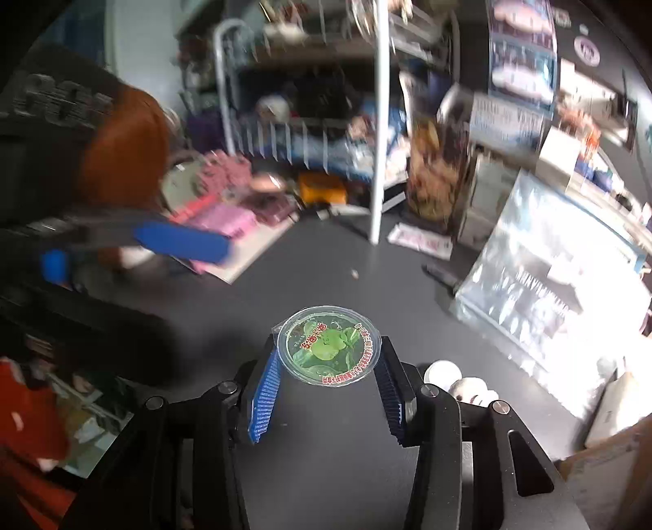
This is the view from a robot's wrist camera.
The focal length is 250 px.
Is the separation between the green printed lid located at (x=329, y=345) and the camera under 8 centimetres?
no

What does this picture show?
It shows a black gripper with blue pads holding a small round container with a green printed top over a cluttered dark desk.

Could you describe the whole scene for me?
A black gripper with blue pads on its jaws holds a small round container with a green printed top above a dark desk. Behind it are a white wire rack full of odds and ends, some pink items, a clear plastic bag and other clutter. Part of another dark device with blue pads shows on the left, and the edges of the view are blurry.

